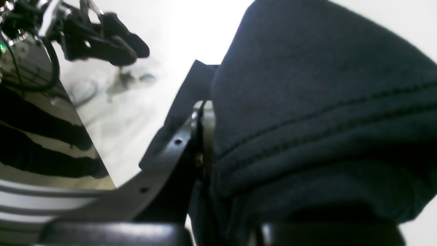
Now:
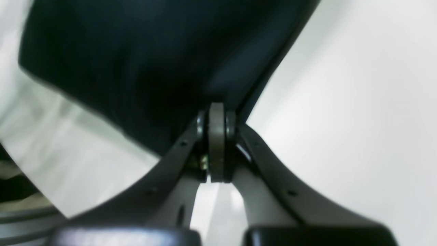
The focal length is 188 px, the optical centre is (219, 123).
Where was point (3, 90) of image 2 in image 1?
[105, 107]
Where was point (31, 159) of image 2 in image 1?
[108, 156]
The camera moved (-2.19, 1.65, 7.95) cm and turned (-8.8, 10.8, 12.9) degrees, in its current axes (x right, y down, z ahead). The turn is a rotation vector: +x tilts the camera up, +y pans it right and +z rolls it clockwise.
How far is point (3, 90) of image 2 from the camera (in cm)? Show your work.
In image 1: (105, 107)
Lens distortion: too large to triangulate
Depth by eye ≈ 22.6 cm
